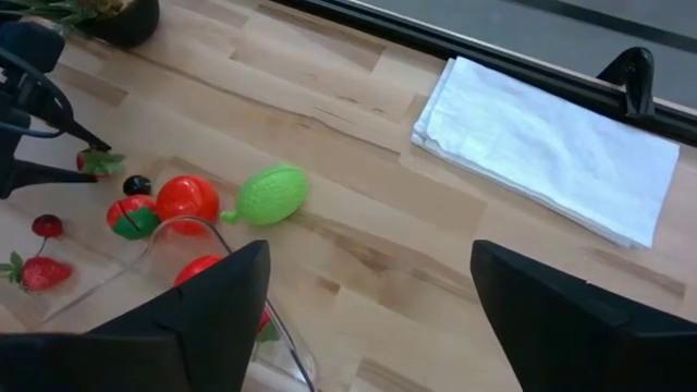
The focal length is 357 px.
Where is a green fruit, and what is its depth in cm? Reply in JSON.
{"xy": [266, 194], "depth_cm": 31.2}
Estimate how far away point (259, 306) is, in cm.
9.2
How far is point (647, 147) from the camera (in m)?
0.343
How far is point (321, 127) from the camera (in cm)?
37.9
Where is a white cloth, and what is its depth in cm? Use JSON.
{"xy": [555, 147], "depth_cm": 35.0}
